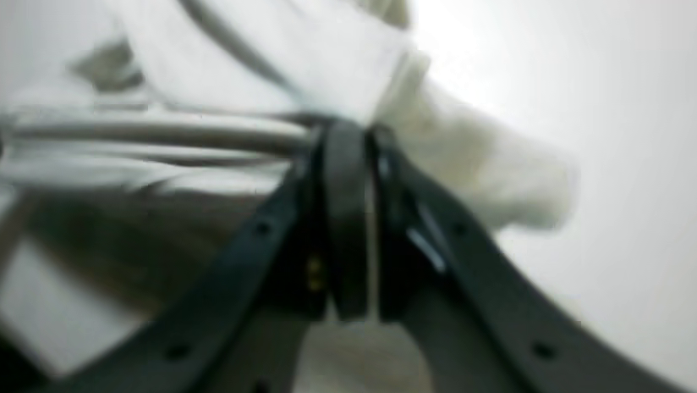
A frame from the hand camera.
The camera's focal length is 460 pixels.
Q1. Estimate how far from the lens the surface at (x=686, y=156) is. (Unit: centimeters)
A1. It's about 19.9 centimeters away.

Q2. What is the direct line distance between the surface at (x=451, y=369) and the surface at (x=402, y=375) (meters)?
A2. About 0.152 meters apart.

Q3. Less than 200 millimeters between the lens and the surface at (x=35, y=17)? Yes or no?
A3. No

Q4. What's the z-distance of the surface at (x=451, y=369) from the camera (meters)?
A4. The camera is 0.078 meters from the surface at (x=451, y=369).

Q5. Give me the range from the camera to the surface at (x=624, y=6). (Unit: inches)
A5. I'd estimate 9.0 inches.

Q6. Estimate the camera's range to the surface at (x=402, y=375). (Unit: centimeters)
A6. It's roughly 21.9 centimeters from the lens.

